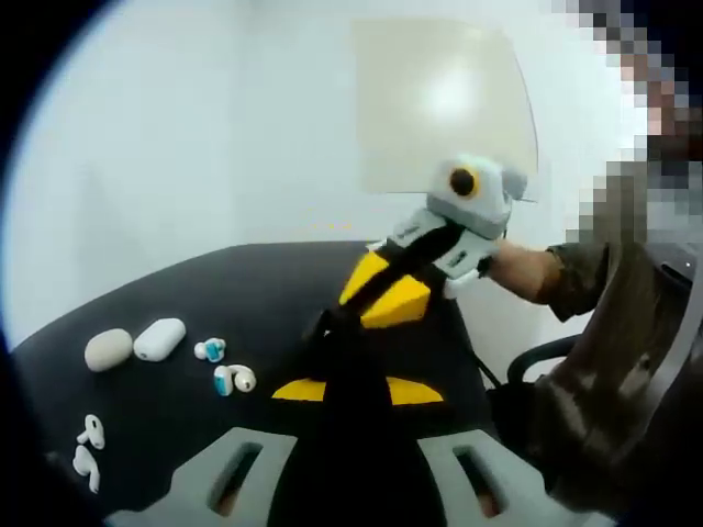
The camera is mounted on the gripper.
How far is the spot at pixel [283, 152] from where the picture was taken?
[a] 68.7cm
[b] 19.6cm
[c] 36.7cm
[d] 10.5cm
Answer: [a]
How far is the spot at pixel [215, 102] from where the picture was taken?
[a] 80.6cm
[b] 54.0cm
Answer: [b]
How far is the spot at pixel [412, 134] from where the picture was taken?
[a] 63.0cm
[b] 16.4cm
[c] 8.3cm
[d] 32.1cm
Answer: [a]
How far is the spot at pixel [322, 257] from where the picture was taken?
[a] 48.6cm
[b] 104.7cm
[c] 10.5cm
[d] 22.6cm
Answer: [a]
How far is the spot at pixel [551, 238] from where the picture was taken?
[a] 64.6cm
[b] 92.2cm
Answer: [a]
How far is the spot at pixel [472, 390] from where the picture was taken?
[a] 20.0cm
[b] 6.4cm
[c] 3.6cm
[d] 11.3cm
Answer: [d]
